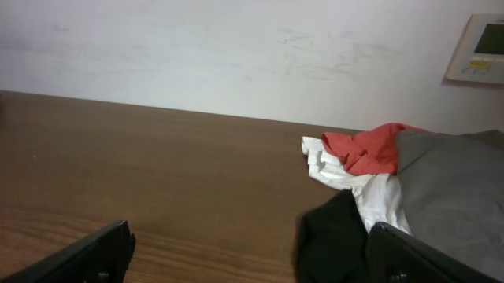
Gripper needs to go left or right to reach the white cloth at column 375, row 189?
Right
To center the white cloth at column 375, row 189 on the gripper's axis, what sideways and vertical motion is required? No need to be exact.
Right 18 centimeters; down 15 centimeters
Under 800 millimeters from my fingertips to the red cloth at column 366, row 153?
Yes
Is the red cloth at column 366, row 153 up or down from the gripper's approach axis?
Down
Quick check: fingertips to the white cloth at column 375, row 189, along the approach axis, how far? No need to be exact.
Approximately 24 centimeters
